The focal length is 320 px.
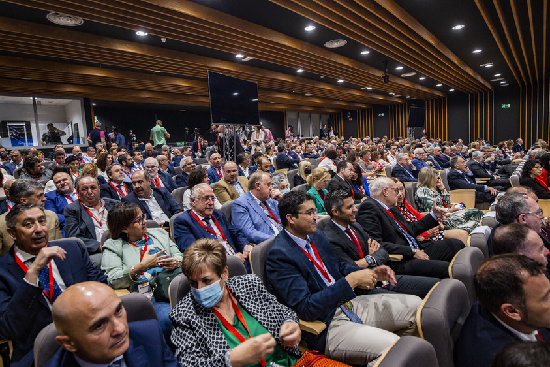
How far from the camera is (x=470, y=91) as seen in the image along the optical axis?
605 inches

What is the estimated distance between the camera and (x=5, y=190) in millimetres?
3088

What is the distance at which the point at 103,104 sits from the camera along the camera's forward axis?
13120 mm

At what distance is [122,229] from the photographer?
2.07 metres

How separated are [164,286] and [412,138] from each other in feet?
46.1

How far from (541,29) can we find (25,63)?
10897mm

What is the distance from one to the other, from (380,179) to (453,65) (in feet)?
28.8

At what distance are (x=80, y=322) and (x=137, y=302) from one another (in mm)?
382

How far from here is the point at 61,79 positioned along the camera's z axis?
7.79m

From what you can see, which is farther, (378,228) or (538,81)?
(538,81)

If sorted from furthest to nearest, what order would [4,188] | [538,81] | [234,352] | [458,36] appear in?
[538,81] > [458,36] > [4,188] > [234,352]

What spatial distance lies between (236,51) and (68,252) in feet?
19.2

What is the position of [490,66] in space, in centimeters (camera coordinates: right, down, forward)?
(691, -378, 1063)

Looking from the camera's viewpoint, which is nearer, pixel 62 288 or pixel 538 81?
pixel 62 288

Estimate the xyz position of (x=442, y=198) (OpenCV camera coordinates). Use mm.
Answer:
(1990, 182, 3930)

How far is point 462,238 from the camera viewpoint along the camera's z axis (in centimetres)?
305

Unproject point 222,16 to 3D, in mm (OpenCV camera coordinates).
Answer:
(-863, -2734, 5129)

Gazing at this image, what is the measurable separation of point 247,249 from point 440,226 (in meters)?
1.78

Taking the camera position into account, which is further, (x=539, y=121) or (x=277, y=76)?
(x=539, y=121)

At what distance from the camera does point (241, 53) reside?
681 cm

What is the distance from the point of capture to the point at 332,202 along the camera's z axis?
2314mm

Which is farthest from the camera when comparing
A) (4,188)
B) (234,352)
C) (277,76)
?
(277,76)

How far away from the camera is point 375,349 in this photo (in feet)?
5.01
